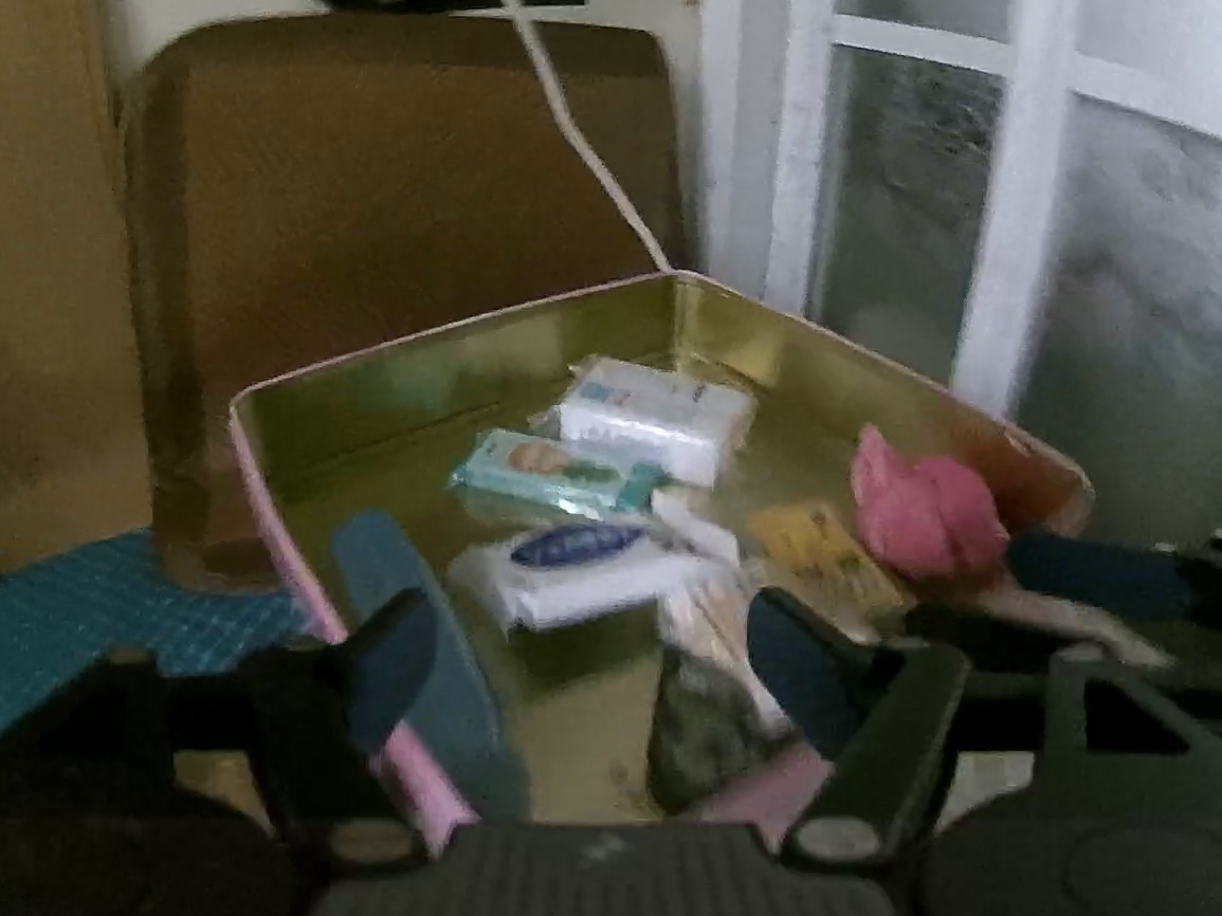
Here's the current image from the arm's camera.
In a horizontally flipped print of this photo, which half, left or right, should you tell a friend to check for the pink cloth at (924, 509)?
left
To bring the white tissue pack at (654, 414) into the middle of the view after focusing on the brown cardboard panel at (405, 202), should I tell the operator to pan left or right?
right
